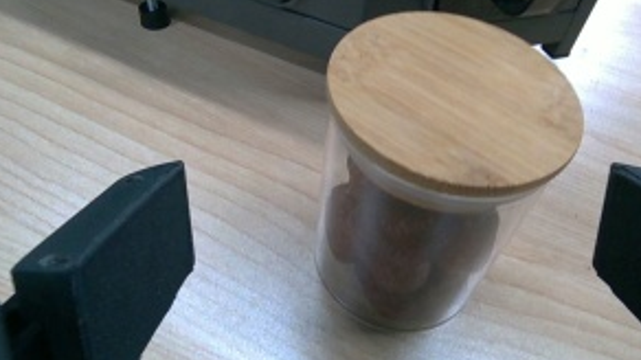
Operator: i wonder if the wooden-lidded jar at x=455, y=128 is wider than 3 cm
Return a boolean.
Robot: true
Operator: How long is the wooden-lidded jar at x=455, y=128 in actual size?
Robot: 10.4 cm
